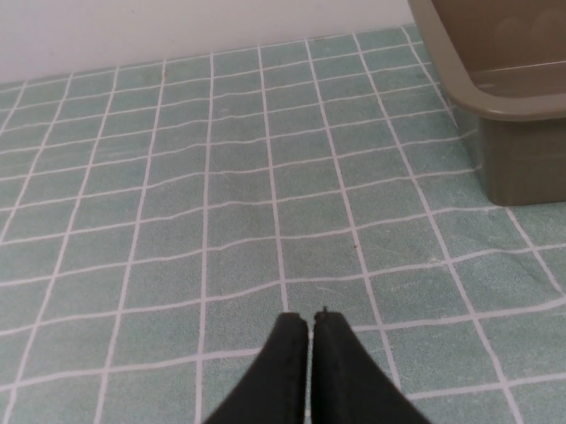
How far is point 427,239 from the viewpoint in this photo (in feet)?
1.057

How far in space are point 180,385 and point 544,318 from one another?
0.606 feet

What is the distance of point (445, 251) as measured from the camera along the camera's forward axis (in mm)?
314

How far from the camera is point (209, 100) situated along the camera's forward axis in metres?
0.486

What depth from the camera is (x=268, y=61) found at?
531mm

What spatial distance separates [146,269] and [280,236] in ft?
0.278

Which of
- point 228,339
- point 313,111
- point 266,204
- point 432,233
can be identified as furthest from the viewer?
point 313,111

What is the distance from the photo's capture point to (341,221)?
34.5 centimetres

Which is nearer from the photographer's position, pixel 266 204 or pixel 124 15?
pixel 266 204

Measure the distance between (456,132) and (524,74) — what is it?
0.092 m

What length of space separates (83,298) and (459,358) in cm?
21.3

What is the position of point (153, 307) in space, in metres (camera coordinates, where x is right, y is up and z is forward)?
(-0.073, -0.054, 0.310)

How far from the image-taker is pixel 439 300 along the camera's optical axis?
28.8 cm

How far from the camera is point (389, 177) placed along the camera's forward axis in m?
0.372

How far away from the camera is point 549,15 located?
1.380 feet

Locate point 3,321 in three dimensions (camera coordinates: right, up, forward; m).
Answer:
(-0.160, -0.063, 0.317)

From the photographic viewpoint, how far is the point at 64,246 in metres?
0.361

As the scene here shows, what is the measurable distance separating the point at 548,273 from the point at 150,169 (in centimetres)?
28.1

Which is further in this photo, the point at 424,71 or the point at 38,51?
the point at 38,51

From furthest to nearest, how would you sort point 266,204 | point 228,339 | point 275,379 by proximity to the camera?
point 266,204, point 228,339, point 275,379

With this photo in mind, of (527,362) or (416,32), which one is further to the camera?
(416,32)

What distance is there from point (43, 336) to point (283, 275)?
13.6cm

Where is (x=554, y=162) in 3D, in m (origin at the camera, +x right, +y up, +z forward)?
(0.149, 0.027, 0.295)
